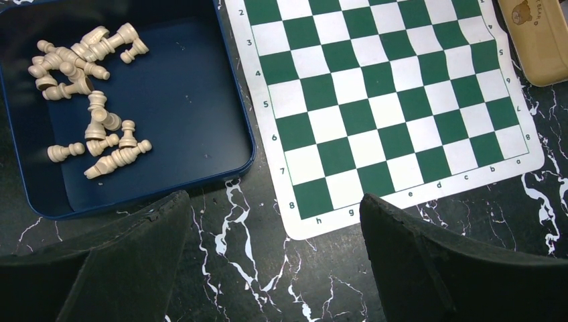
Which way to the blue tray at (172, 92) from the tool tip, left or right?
left
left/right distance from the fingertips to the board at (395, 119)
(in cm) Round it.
right: 14 centimetres
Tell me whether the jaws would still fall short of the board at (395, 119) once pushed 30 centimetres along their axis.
no
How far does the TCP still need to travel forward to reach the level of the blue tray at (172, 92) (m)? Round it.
~0.17 metres
